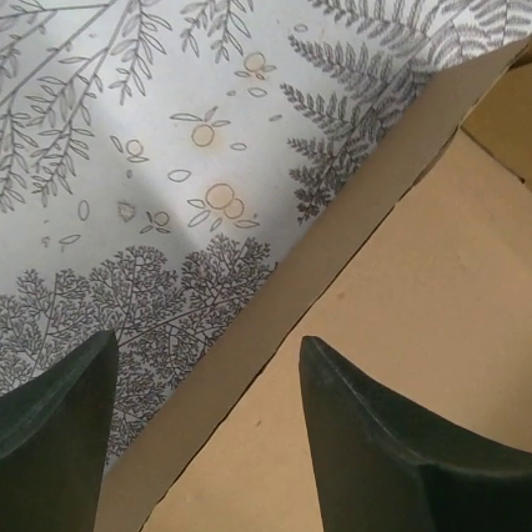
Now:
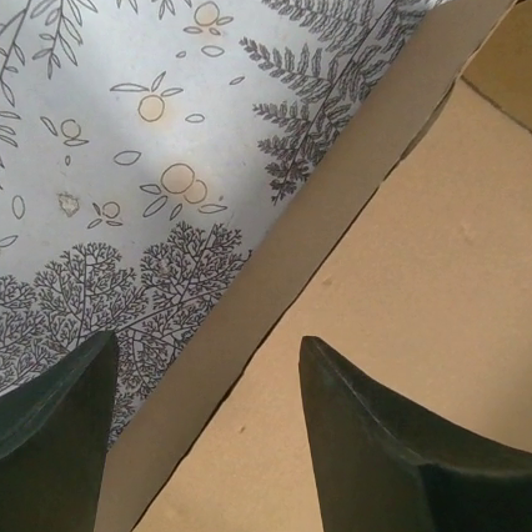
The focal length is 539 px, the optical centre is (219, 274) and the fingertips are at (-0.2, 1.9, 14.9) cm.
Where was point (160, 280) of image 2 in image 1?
[197, 283]
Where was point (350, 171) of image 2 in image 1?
[364, 201]
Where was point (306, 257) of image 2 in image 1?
[323, 272]
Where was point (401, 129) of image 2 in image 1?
[409, 168]
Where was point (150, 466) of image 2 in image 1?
[173, 452]
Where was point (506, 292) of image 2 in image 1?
[495, 316]
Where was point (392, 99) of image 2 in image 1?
[403, 142]
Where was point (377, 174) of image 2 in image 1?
[387, 204]
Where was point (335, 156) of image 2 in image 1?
[352, 187]
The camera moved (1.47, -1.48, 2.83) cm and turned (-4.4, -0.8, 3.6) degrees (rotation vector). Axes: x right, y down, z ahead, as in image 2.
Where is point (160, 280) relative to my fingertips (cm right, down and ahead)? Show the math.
Match in image 1: (197, 283)
Lens distortion: small
Without the rotation = (197, 283) rotated by (4.4, 0.8, -3.6) degrees = (204, 243)
Shift in x = 204 - 160 = 44 px
Pixels from centre = 204 - 219 = -15 px
Depth = (focal length * move right - pixels from centre * move ahead) / shift = (539 * 1.47 - (-15) * 2.83) / 44 = (792.33 - (-42.45)) / 44 = 834.78 / 44 = 19.0 cm
Right of the camera = (x - centre x) * depth / focal length = (160 - 219) * 19.0 / 539 = -2.1 cm
Down from the camera = (y - centre y) * depth / focal length = (280 - 274) * 19.0 / 539 = 0.2 cm
Offset = (right, down, depth) - fingertips = (-2.1, 0.2, 19.0) - (-0.2, 1.9, 14.9) = (-1.9, -1.7, 4.1) cm
Between the fingers? no
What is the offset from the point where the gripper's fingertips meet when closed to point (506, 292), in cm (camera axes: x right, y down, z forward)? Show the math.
Match in image 1: (495, 316)
Lens distortion: small
Without the rotation = (495, 316) rotated by (4.4, 0.8, -3.6) degrees = (505, 257)
Shift in y = 257 - 292 = -35 px
Pixels from centre = 257 - 274 = -17 px
Depth = (focal length * move down - pixels from centre * move ahead) / shift = (539 * (-1.48) - (-17) * 2.83) / (-35) = (-797.72 - (-48.11)) / (-35) = -749.61 / (-35) = 21.4 cm
Right of the camera = (x - centre x) * depth / focal length = (506 - 219) * 21.4 / 539 = 11.4 cm
Down from the camera = (y - centre y) * depth / focal length = (292 - 274) * 21.4 / 539 = 0.7 cm
Offset = (right, down, depth) - fingertips = (11.4, 0.7, 21.4) - (-0.2, 1.9, 14.9) = (11.6, -1.2, 6.5) cm
Between the fingers? no
